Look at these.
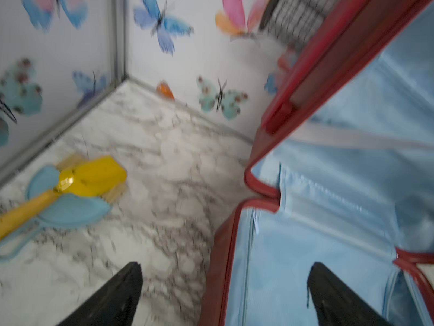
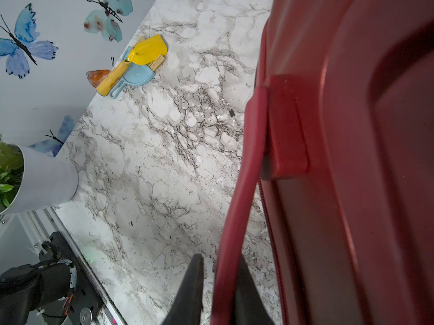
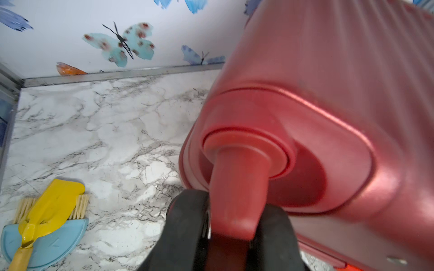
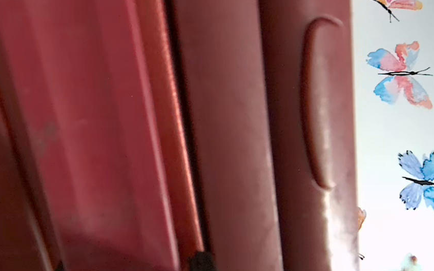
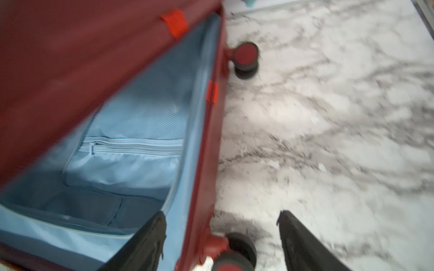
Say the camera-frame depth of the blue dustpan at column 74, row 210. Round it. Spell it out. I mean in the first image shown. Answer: Twenty-eight centimetres.
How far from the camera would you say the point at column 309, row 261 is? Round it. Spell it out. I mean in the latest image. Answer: Seven centimetres.
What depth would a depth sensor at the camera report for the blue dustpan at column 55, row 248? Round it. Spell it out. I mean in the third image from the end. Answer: Twenty-five centimetres.
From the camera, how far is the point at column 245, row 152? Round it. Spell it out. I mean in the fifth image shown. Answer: Twenty-eight centimetres.
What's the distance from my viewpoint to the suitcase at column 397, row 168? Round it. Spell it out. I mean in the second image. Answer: Five centimetres.
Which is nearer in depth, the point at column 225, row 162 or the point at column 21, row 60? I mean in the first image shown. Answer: The point at column 21, row 60.
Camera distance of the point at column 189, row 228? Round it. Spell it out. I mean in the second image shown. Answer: Thirty-two centimetres.
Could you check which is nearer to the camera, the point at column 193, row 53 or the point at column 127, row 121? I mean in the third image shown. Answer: The point at column 127, row 121.
